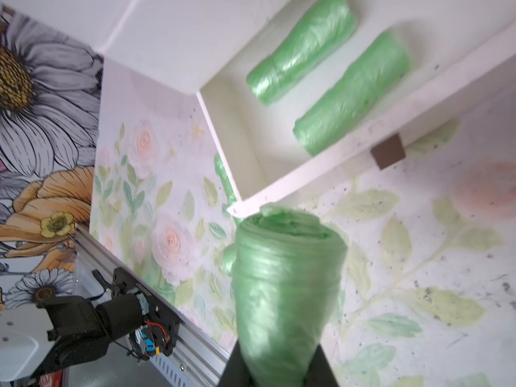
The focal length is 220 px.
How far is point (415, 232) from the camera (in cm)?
19.2
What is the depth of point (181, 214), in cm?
34.9
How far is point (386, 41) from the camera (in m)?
0.16
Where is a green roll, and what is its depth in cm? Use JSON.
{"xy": [324, 27], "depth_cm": 17.8}
